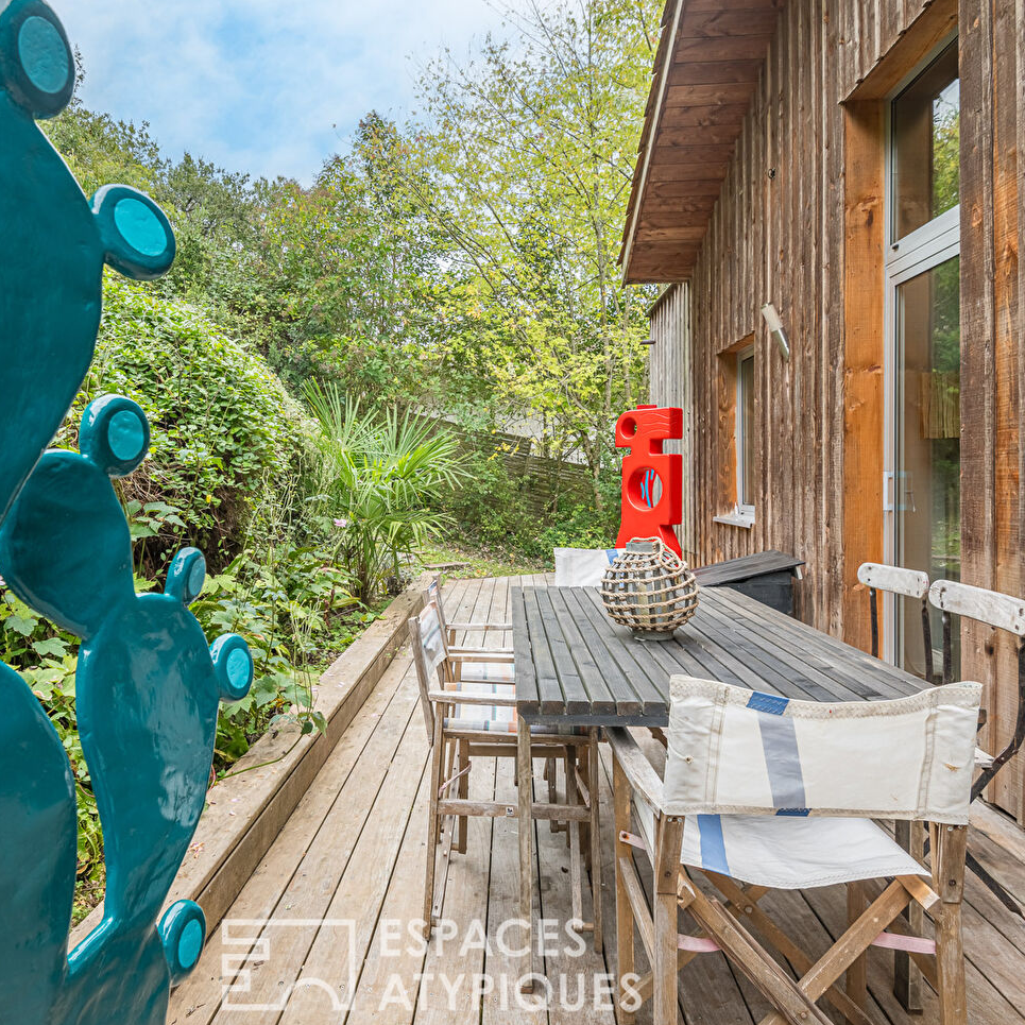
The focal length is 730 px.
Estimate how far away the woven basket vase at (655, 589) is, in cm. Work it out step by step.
Endpoints: (614, 559), (685, 622)
Physical size ≈ 28.3 cm
Size in pixels = √((685 - 614)² + (622 - 559)²) = 95 px
Distance from the camera = focal length × physical size / size in pixels = 730 × 28.3 / 95 = 217.5 cm
